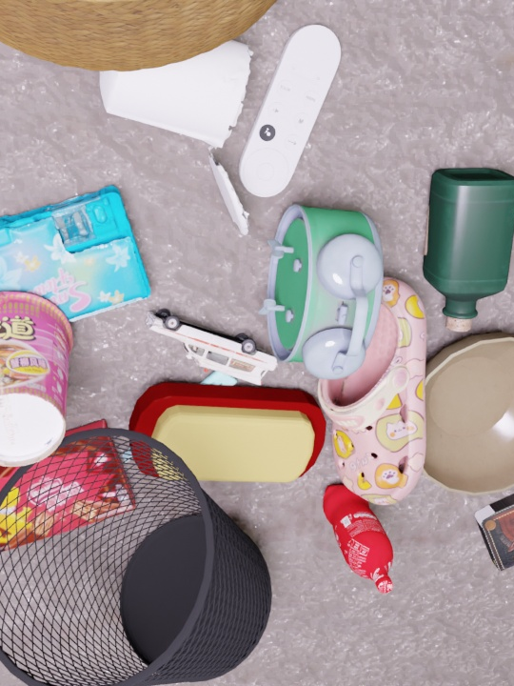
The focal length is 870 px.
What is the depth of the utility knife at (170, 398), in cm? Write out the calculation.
Edges: (128, 427), (234, 378)
Physical size across the line of sight ≈ 10.3 cm
Size in the image = √((234 - 128)² + (427 - 378)²) = 117 px
Distance from the camera = focal length · physical size / size in the image = 870 · 10.3 / 117 = 76.6 cm
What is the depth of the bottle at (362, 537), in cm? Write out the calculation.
Edges: (334, 483), (388, 592)
Physical size across the line of sight ≈ 10.6 cm
Size in the image = √((388 - 334)² + (592 - 483)²) = 122 px
Distance from the camera = focal length · physical size / size in the image = 870 · 10.6 / 122 = 75.6 cm
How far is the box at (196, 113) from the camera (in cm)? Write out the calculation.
Edges: (240, 42), (242, 235)
Physical size across the line of sight ≈ 14.3 cm
Size in the image = √((242 - 240)² + (235 - 42)²) = 193 px
Distance from the camera = focal length · physical size / size in the image = 870 · 14.3 / 193 = 64.5 cm
